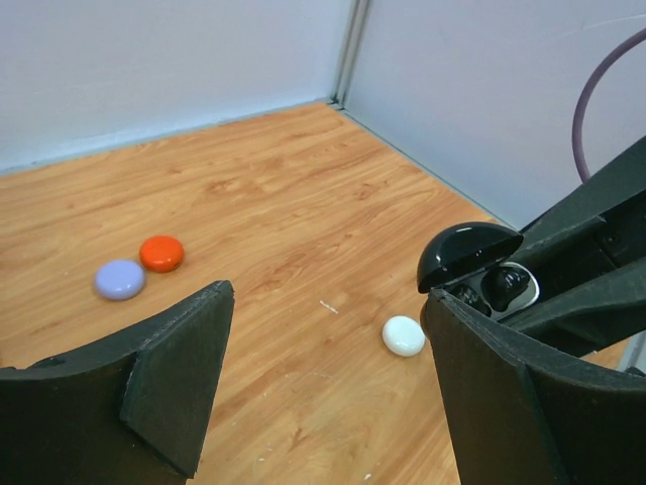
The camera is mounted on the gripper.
measured depth of the spot at <459, 124> = 0.770 metres
the spot at <199, 383>–the spot at <206, 81> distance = 0.672 metres
viewer distance to the spot at <199, 383> = 0.116 metres
point-to-point distance the spot at <70, 273>–the spot at <70, 325> = 0.070 metres
the spot at <70, 273> compared to the spot at <206, 81>, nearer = the spot at <70, 273>
line length the spot at <265, 258> to the spot at <429, 346> = 0.230 metres
distance camera to the spot at <70, 325> = 0.391 metres
